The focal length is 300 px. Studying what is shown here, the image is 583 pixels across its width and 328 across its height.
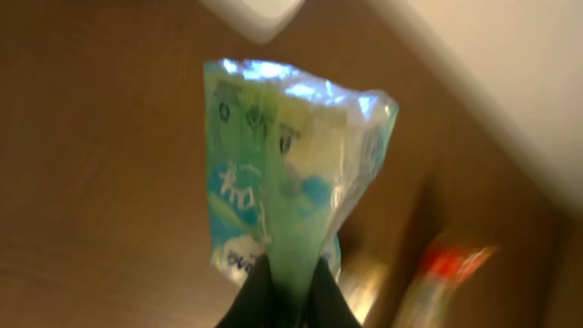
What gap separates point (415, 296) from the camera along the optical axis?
1.275 ft

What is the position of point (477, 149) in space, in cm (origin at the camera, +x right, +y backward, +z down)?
(30.5, -47.4, -2.1)

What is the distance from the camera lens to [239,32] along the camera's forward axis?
27.4cm

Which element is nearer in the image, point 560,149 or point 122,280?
point 122,280

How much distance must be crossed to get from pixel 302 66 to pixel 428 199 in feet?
0.856

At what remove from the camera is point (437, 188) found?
425mm

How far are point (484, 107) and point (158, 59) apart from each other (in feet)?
1.519

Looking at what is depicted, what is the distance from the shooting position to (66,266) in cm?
21.3

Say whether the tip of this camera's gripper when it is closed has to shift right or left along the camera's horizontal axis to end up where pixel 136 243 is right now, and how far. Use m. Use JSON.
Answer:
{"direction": "left", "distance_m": 0.122}

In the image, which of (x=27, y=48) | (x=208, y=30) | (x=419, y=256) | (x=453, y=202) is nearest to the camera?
(x=27, y=48)

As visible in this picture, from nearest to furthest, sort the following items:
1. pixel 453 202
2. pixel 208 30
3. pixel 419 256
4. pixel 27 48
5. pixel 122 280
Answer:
1. pixel 27 48
2. pixel 122 280
3. pixel 208 30
4. pixel 419 256
5. pixel 453 202

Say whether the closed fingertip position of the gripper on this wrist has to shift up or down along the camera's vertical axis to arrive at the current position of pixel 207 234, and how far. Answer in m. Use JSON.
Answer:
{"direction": "down", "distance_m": 0.029}

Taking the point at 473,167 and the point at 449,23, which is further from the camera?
the point at 473,167

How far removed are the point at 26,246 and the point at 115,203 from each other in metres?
0.059

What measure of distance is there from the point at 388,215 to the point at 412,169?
73mm

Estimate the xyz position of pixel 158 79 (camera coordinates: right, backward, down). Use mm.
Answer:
(-107, -242, -68)

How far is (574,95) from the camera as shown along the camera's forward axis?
36.3 cm

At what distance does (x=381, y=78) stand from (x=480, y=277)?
1.237 feet

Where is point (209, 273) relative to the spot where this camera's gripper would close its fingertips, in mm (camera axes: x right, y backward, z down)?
(-71, -170, 65)

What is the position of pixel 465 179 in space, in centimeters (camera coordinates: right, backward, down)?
(27.5, -45.8, 2.5)

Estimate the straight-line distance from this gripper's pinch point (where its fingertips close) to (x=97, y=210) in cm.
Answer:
19.3

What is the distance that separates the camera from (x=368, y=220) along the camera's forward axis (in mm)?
359

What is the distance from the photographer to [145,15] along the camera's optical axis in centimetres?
23.6

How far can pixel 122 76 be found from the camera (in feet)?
0.751

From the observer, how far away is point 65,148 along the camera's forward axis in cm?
21.2

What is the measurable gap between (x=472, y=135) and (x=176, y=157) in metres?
0.444

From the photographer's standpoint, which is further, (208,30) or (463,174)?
(463,174)
